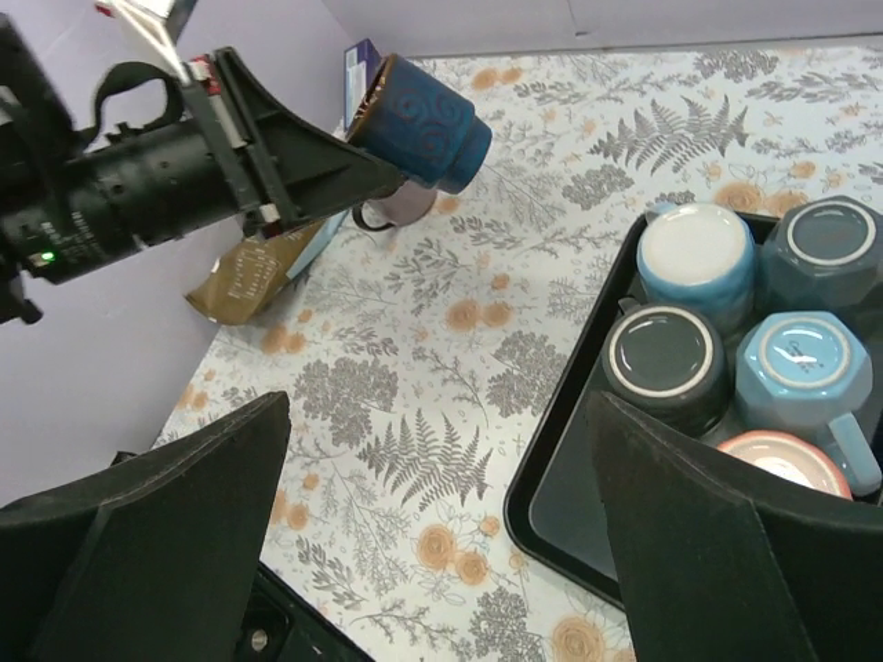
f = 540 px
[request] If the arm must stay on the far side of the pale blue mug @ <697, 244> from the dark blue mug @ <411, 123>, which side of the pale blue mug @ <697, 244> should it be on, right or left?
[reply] Right
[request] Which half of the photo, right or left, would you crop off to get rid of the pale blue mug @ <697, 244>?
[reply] Right
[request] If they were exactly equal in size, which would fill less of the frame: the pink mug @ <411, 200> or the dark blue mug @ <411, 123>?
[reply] The pink mug
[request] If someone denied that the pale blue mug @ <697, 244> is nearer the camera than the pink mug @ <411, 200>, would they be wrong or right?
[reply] Wrong
